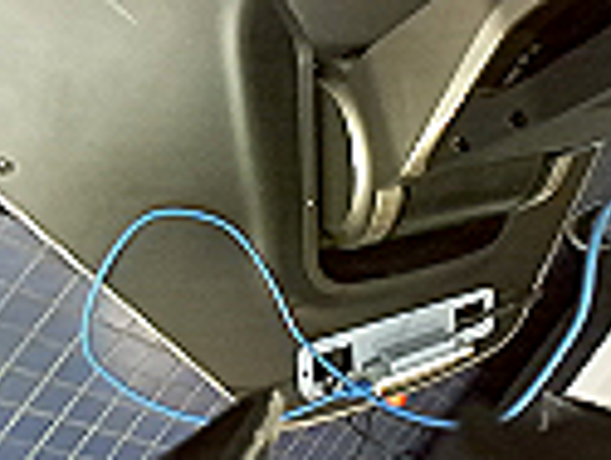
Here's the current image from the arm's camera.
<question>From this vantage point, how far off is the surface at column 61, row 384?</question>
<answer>Approximately 63.4 centimeters.</answer>
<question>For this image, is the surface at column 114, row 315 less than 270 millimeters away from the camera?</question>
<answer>No.</answer>
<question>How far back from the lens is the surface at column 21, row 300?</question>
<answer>Approximately 58.0 centimeters.</answer>
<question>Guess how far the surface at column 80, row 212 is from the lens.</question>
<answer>Approximately 27.7 centimeters.</answer>
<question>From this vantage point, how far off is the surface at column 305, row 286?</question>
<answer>Approximately 34.5 centimeters.</answer>
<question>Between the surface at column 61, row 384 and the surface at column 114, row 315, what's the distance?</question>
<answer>Approximately 12.4 centimeters.</answer>
